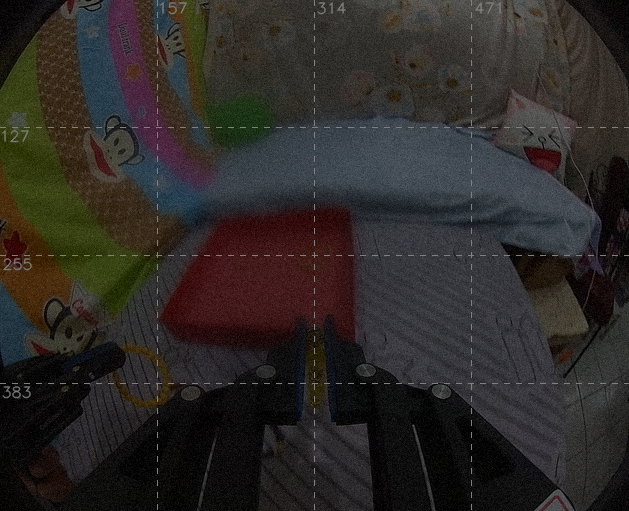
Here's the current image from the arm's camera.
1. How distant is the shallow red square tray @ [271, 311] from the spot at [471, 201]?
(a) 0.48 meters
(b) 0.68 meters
a
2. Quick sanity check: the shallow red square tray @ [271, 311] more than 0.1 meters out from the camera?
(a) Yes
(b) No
a
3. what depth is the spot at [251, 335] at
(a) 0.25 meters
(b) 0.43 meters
a
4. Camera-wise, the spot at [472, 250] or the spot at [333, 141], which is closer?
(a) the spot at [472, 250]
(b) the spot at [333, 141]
a
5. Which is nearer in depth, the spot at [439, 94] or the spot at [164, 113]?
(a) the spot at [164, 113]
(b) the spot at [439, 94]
a
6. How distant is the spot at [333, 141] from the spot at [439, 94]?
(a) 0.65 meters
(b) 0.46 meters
a
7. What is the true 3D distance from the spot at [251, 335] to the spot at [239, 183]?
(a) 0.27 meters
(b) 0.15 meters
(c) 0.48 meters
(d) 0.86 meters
c
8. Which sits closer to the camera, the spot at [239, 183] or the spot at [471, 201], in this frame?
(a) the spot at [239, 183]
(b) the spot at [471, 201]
b
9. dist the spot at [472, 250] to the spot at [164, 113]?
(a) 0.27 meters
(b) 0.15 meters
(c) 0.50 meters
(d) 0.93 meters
d
